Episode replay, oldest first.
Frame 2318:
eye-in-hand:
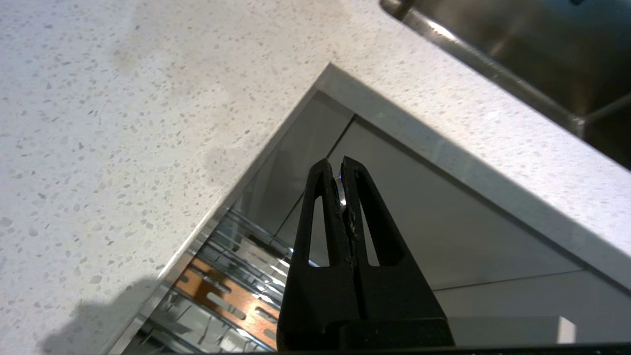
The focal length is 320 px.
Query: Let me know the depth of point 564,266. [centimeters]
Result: Approx. 37.4 centimeters.
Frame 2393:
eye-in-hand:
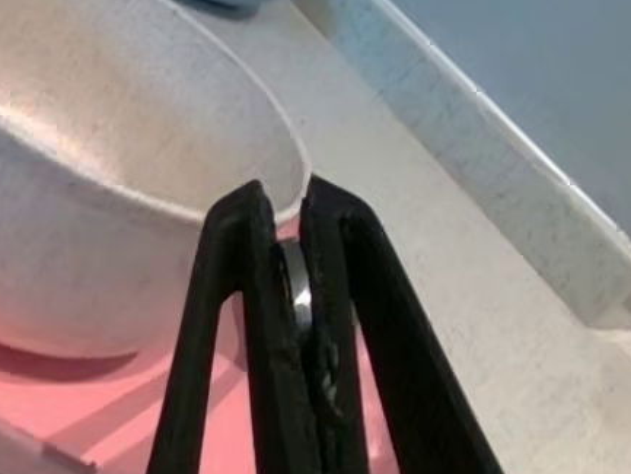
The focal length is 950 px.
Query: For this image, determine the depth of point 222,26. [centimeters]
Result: Approx. 49.1 centimeters.
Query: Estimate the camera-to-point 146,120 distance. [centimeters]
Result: Approx. 26.8 centimeters.
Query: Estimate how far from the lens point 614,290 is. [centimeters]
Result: Approx. 48.7 centimeters.
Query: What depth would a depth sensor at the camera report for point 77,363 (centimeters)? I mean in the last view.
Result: Approx. 21.6 centimeters.
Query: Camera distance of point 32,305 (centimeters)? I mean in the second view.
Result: Approx. 18.4 centimeters.
